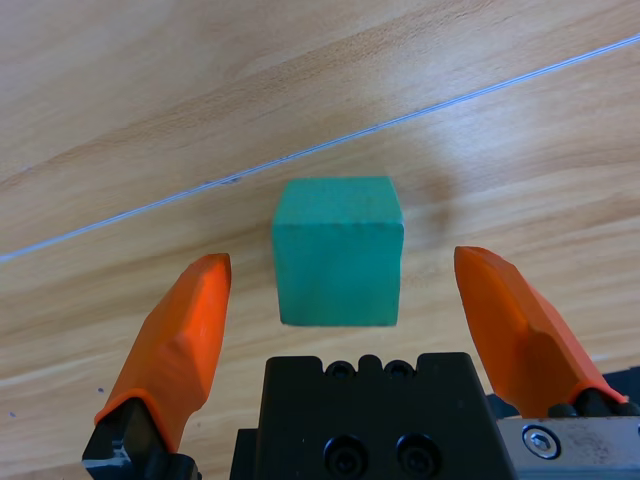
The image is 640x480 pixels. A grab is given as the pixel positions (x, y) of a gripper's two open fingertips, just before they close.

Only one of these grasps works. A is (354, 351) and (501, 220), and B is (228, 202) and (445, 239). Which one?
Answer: B

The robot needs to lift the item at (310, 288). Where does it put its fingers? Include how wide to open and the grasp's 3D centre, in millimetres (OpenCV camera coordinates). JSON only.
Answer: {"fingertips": [[258, 233], [418, 234]], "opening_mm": 62, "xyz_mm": [7, -4, 151]}

